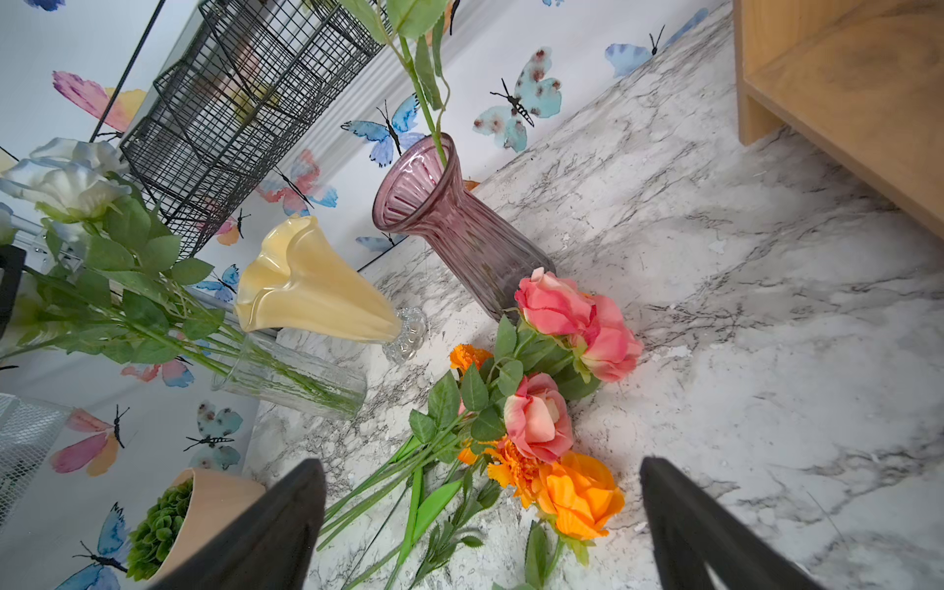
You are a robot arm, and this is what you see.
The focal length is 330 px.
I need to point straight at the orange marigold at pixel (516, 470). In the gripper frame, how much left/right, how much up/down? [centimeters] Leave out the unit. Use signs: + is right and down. (3.5, 17.3)
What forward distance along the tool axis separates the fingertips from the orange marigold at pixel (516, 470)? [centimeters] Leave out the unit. 13.3
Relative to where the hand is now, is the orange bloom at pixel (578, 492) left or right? right
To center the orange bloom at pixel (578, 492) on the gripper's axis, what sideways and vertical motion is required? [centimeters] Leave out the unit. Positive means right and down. (7.9, 15.8)
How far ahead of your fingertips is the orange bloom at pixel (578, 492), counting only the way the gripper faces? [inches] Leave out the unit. 4.1
